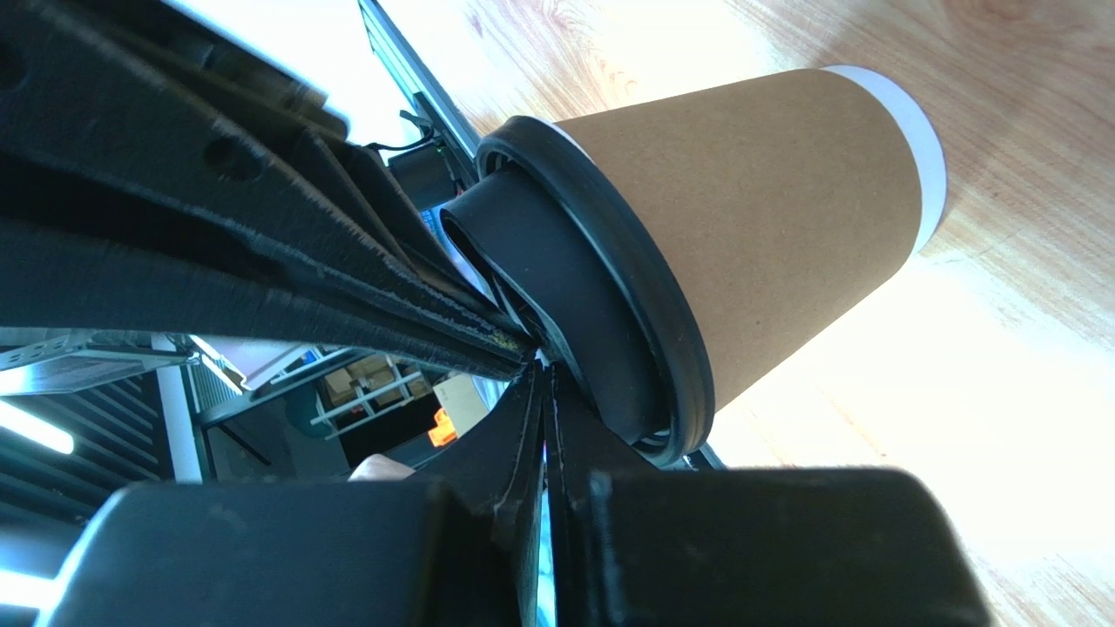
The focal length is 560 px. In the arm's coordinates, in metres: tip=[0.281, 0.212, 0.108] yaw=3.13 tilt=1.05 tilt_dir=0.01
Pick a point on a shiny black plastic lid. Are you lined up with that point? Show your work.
Shiny black plastic lid: at (616, 262)
Spot straight below the gripper: (828, 236)
Offset right in the image ≈ 0.015 m (measured in the arm's xy plane; from this camera angle, the point appears left of the landing spot)
Offset up in the image ≈ 0.054 m (measured in the arm's xy plane; from this camera angle, the point appears below the landing spot)
Image right, in the arm's axes = (cos(yaw), sin(yaw)) = (cos(3.13), sin(3.13)) = (-1.000, 0.012)
Image up, in the arm's axes = (-sin(yaw), cos(yaw)) = (-0.012, -1.000)
Move = offset right × image right + offset up × image up = 0.015 × (-1.000, 0.012) + 0.054 × (-0.012, -1.000) = (-0.016, -0.054) m
New position = tip + move = (0.281, 0.212) + (-0.016, -0.054) = (0.265, 0.158) m
Distance to move = √((-0.016)² + (-0.054)²) = 0.056 m
Lined up (within 0.02 m)? 0.056 ≥ 0.02, so no
